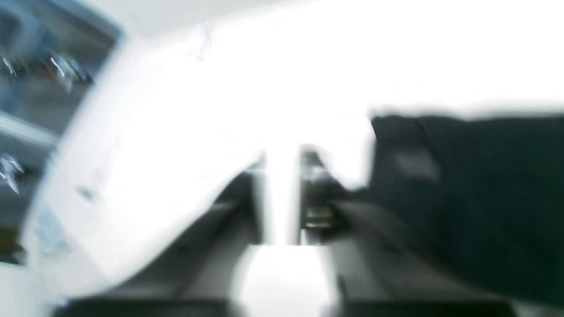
Question: From the camera, how far is the point at 521,36? No need to be exact.
Answer: The point at 521,36 has a depth from the camera of 200 mm.

Question: How far from the camera would you say the point at 540,96 is? No need to be exact.
Answer: Looking through the camera, the point at 540,96 is about 188 mm away.

Question: How much distance lies between the point at 519,19 and the point at 470,67, point to point? No need to be exact.
Answer: The straight-line distance between the point at 519,19 and the point at 470,67 is 52 mm.

Question: the point at 332,57 or the point at 528,85 nearer to camera
Answer: The point at 332,57 and the point at 528,85 differ in depth, and the closer of them is the point at 528,85.

Question: What distance separates the point at 544,28 from the camera? No need to be exact.
Answer: The z-distance from the camera to the point at 544,28 is 192 mm.

Question: how about the point at 519,19, is it farther than 95 mm from the camera
Yes or no?
Answer: yes

Question: what's the real distance the point at 544,28 to the point at 540,96
No need to be exact.
Answer: Measured in 3D, the distance from the point at 544,28 to the point at 540,96 is 58 mm.

Question: Estimate the distance between the camera and the point at 470,67. No need to be exact.
Answer: Along the camera's viewing axis, the point at 470,67 is 218 mm out.

